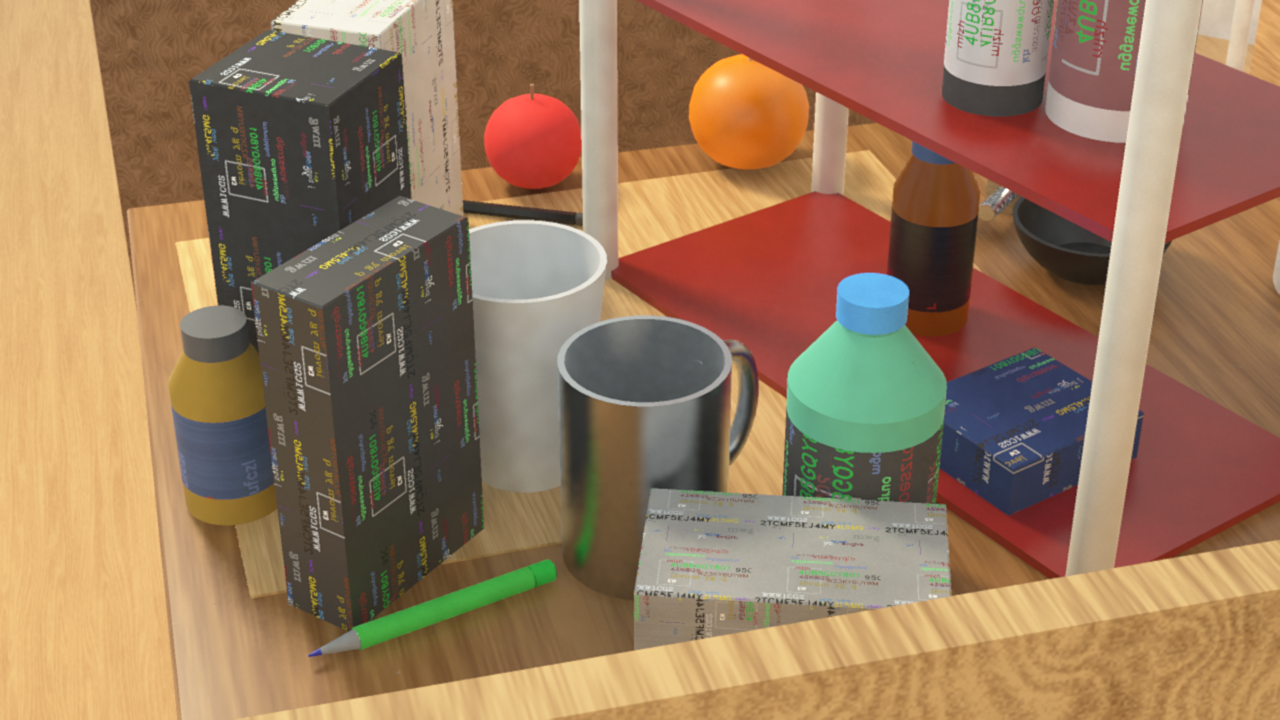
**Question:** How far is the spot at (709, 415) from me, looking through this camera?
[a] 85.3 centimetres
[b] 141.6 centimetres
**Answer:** a

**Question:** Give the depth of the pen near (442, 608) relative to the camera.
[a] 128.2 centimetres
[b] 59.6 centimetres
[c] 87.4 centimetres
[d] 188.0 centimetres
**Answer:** c

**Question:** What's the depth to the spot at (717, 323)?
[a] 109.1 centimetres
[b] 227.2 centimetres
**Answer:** a

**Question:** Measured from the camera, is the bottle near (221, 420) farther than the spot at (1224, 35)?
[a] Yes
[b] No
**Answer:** b

